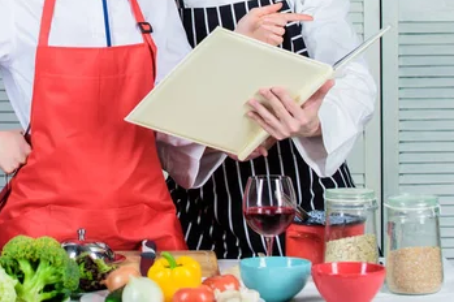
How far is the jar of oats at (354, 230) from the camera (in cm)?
349.6
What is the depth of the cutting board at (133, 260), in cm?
358.9
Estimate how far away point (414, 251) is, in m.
3.425
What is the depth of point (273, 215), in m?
3.454
